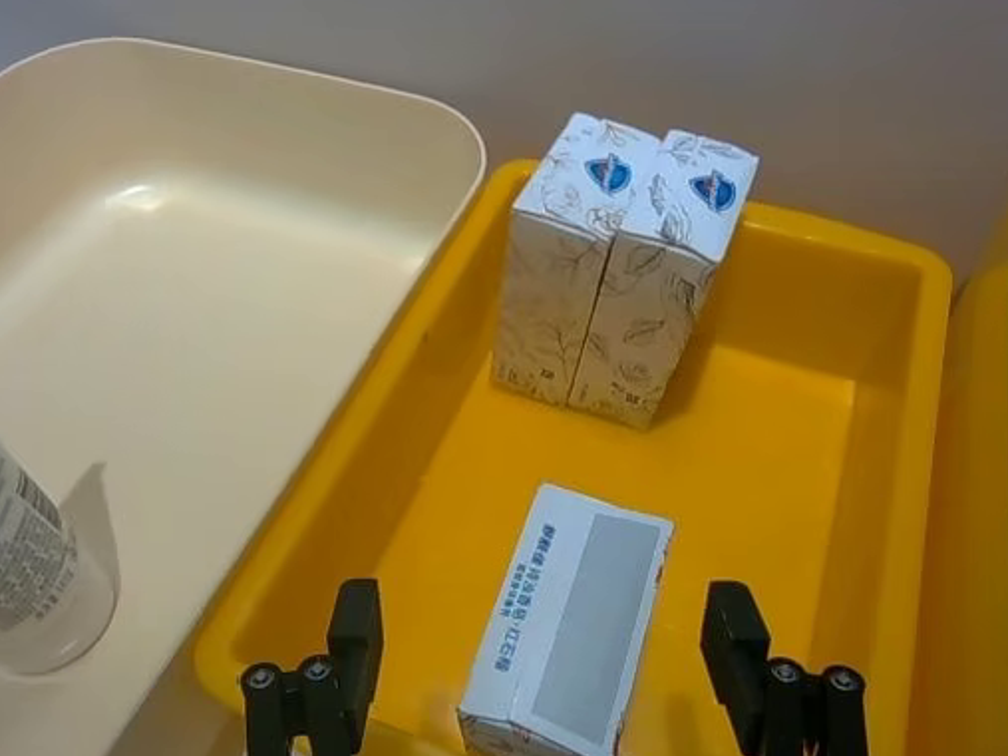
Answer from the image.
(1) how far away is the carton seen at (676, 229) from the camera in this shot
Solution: About 24.9 cm.
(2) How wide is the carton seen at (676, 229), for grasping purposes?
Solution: 3.4 cm or so.
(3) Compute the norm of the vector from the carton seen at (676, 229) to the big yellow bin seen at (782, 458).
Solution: About 12.0 cm, straight-line.
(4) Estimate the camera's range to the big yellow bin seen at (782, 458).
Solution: About 32.2 cm.
